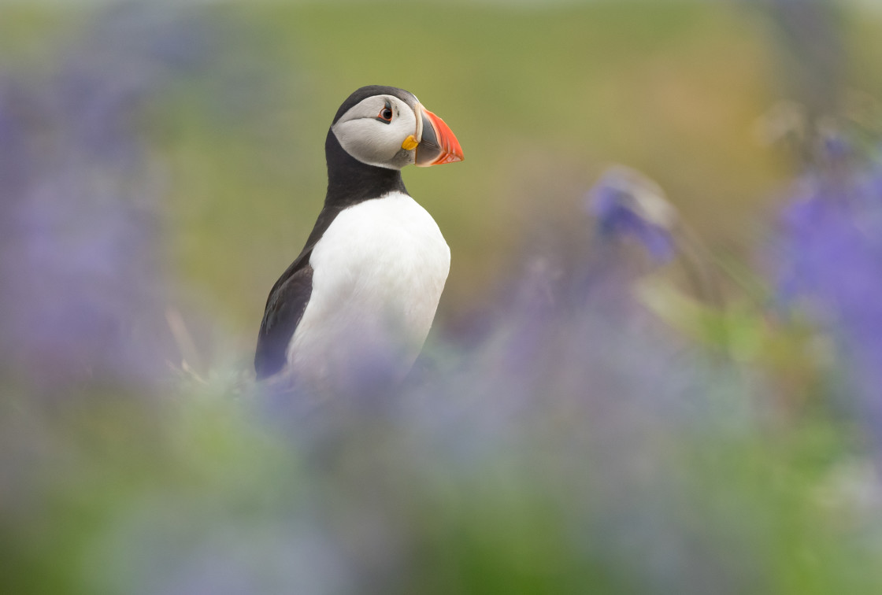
Is the camera more than 50 cm away from the puffin? (Y/N)

Y.

how far the puffin at x=362, y=249 from point x=387, y=167
[cm]

~6.3 cm.

Between point x=631, y=208 and point x=403, y=424, which is at greater depth?

Point x=631, y=208.

how far away is point x=398, y=360 from the camera in this shot
[cm]

~37.1 cm.

Need depth of point x=387, y=167 from the camera. [cm]

~72.4 cm.

